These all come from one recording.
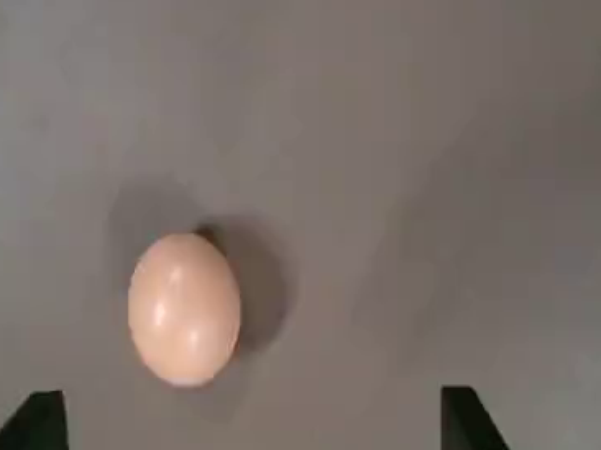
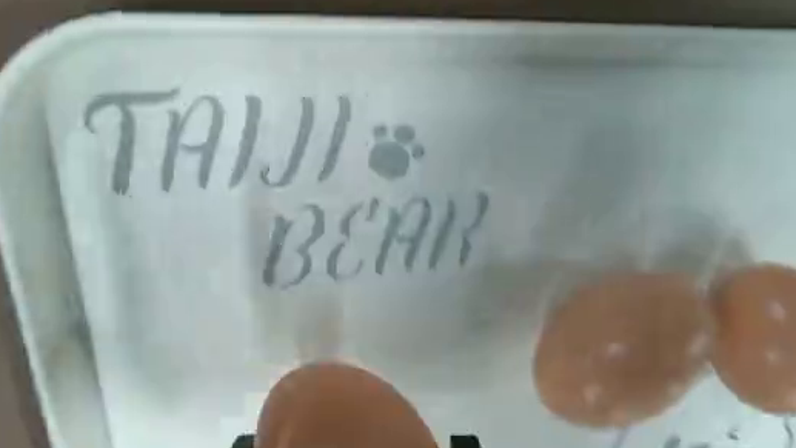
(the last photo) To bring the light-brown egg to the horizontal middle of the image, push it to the left.
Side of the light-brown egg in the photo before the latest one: left.
